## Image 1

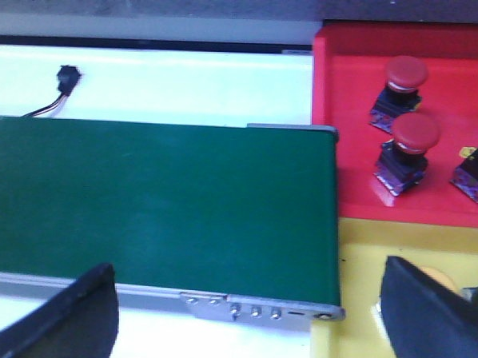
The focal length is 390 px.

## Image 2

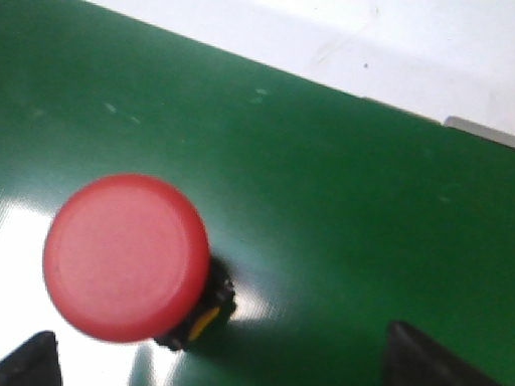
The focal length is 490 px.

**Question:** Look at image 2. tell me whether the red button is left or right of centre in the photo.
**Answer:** Left

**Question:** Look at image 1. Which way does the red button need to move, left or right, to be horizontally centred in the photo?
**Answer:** Left

